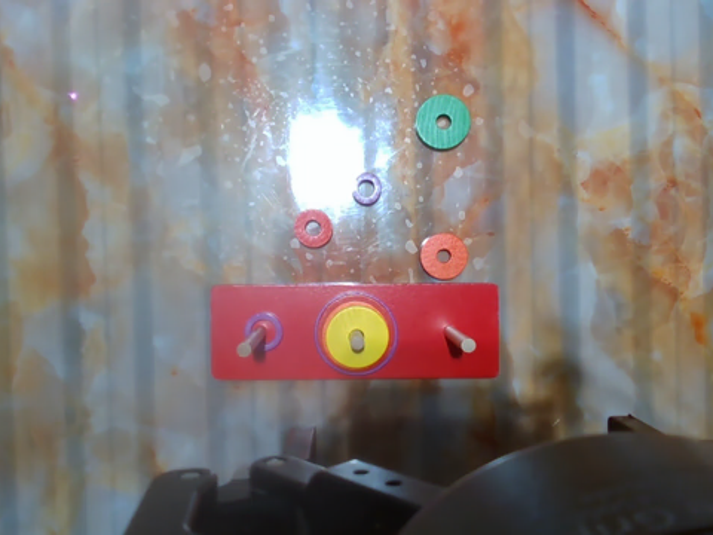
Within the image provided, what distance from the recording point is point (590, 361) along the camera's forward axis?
1.410ft

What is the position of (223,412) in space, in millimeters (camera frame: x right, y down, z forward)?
(-85, 93, 428)

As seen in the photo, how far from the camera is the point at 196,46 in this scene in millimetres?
424

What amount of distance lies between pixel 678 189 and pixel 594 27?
114 mm

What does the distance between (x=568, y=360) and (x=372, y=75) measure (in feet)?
0.719

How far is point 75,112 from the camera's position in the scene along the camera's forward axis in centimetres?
42.4

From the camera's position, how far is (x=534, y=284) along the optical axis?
429 millimetres

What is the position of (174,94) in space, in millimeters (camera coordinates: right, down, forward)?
(-115, -109, 424)

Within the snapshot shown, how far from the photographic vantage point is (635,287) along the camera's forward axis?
0.429 metres

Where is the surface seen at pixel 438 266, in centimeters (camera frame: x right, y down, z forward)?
(5.2, 0.0, 42.3)

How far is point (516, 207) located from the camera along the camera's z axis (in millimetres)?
427

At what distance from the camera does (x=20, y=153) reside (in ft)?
1.390

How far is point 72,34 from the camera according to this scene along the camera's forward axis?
0.423 m

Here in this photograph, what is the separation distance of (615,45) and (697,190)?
105 millimetres

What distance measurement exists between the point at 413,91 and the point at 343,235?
10.1cm

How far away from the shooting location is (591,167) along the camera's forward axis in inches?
16.84

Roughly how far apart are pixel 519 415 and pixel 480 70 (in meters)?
0.219

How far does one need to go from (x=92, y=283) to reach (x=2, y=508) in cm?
15.6
